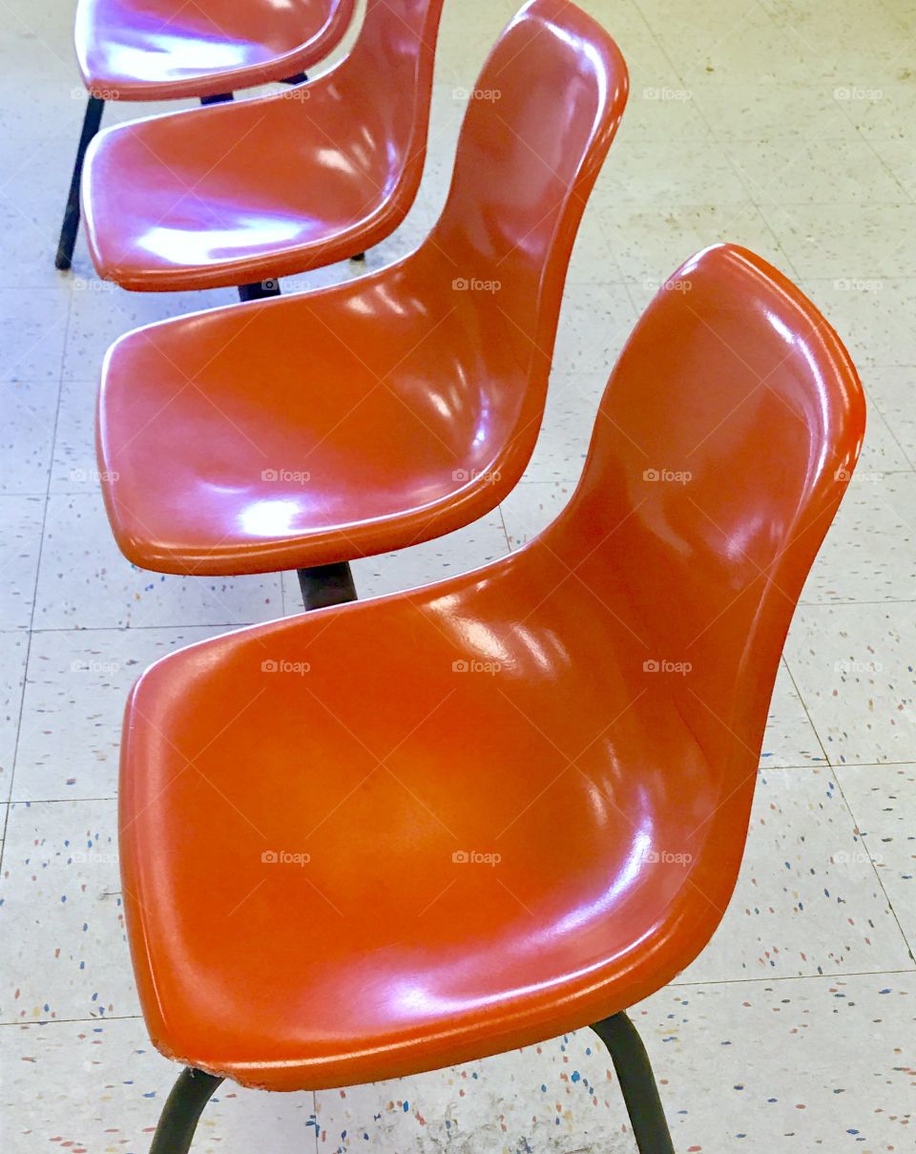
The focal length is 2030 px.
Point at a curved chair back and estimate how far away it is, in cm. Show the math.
Location: (716, 485)
Opposite edges: (674, 771), (739, 249)
Size in pixels = √((739 − 674)² + (771 − 249)²) = 526 px
Physical size ≈ 36.8 cm
Distance = focal length × physical size / size in pixels = 2030 × 36.8 / 526 = 142.0 cm
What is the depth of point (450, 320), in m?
1.86
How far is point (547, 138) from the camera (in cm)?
166.9
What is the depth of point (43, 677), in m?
2.05
